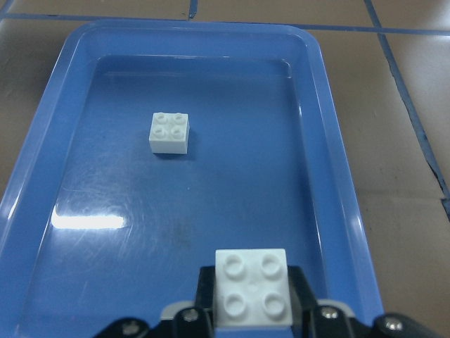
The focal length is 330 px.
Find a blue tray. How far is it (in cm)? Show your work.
Pixel: (111, 224)
Edges: (9, 183), (347, 166)
Apparent size = √((347 − 9)² + (183 − 166)²) = 338 px
True size ≈ 26.0 cm
Depth = focal length × true size ÷ apparent size = 330 × 26.0 ÷ 338 = 25.4 cm
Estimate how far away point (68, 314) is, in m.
0.226
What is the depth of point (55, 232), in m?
0.257
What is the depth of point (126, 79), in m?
0.352
